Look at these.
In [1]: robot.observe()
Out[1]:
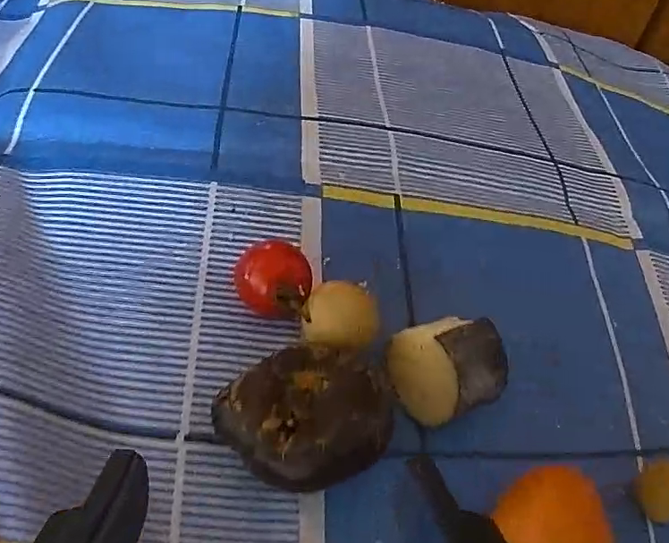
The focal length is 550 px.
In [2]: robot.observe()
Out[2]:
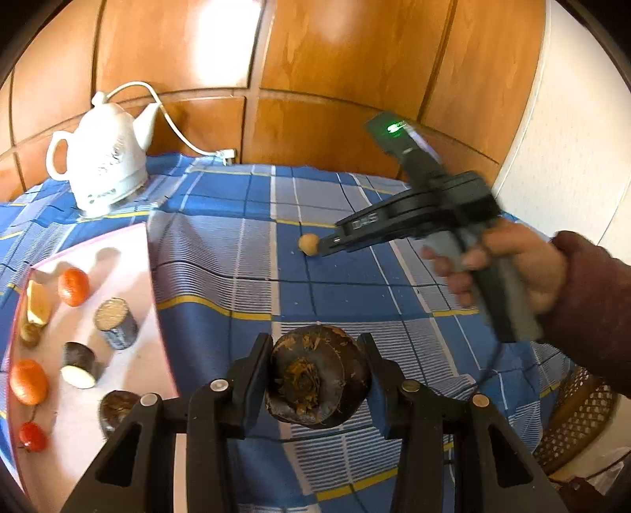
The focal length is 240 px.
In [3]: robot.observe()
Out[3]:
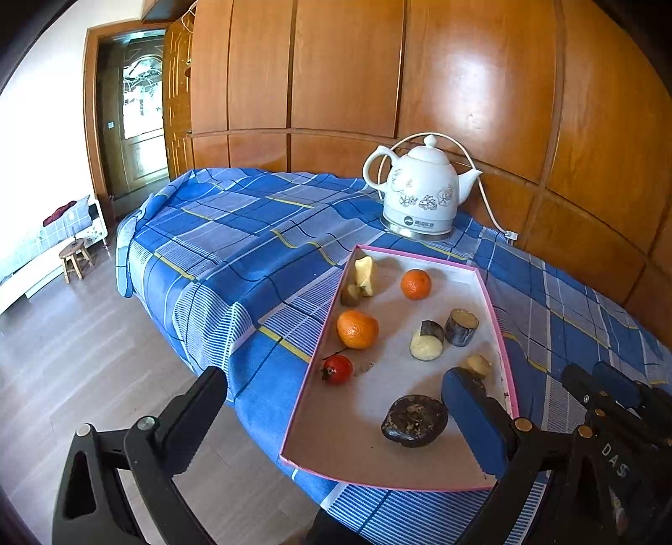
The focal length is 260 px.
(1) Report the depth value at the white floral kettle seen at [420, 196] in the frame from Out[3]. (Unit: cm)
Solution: The white floral kettle seen at [420, 196] in the frame from Out[3] sits about 41 cm away.
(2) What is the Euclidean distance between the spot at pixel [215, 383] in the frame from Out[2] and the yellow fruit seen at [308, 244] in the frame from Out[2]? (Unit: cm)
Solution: That's roughly 22 cm.
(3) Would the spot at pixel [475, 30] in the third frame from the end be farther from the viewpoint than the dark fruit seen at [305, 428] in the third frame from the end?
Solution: Yes.
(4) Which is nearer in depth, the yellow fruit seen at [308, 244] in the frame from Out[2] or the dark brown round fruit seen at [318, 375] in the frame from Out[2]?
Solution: That would be the dark brown round fruit.
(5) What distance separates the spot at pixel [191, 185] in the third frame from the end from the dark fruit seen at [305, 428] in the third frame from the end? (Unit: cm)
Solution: ~12 cm
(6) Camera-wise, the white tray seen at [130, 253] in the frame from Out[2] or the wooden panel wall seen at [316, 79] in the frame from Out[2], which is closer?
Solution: It's the white tray.
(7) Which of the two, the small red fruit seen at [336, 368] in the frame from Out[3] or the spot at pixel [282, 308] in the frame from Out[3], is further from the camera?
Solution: The spot at pixel [282, 308] in the frame from Out[3], by depth.
